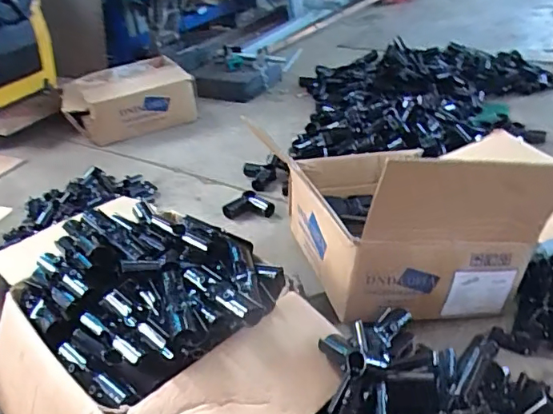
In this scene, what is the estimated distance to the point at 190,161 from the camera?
1.405 metres

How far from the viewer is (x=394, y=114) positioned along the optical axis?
1.142 meters

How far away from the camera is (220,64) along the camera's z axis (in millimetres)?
1865

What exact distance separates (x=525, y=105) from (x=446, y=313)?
3.309 ft

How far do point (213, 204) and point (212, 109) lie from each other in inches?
27.09

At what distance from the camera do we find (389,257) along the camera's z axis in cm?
73.6

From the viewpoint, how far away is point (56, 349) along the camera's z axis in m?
0.648

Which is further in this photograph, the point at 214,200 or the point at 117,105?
the point at 117,105

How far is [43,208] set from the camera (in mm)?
1113

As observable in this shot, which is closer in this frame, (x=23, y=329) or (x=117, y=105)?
(x=23, y=329)

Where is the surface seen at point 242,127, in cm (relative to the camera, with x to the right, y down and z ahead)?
(-10.4, -24.0, 158.3)

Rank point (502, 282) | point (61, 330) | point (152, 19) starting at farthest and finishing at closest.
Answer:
point (152, 19)
point (502, 282)
point (61, 330)

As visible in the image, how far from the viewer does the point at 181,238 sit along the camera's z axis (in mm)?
756

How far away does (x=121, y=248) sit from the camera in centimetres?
74.2

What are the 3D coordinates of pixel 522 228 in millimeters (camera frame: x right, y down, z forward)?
(335, 30, 740)

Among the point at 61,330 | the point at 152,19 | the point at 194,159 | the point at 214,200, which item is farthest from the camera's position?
the point at 152,19

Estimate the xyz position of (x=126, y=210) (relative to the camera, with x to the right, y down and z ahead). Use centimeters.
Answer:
(-25.8, 0.6, 89.1)

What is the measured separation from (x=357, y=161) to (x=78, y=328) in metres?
0.579

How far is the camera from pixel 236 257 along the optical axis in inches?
29.12

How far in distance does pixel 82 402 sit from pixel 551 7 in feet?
8.449

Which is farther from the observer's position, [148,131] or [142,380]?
[148,131]

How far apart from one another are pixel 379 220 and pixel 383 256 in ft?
0.201

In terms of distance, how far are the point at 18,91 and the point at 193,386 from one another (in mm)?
1542
